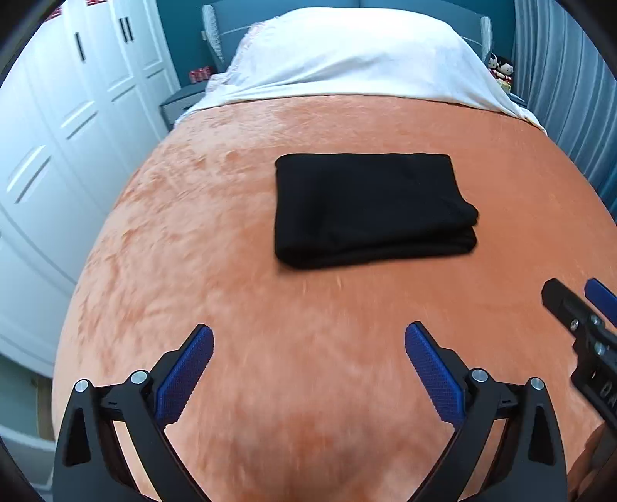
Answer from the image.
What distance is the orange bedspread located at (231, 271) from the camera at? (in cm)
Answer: Its depth is about 32.1 centimetres.
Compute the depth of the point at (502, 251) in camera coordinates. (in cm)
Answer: That's 29.4 centimetres.
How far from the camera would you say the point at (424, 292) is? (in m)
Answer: Roughly 0.277 metres.
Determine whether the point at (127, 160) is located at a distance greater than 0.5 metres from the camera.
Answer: yes
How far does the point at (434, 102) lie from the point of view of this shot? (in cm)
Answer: About 65.7 centimetres from the camera.
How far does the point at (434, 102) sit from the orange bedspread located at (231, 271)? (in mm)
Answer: Roughly 893 millimetres in a straight line.
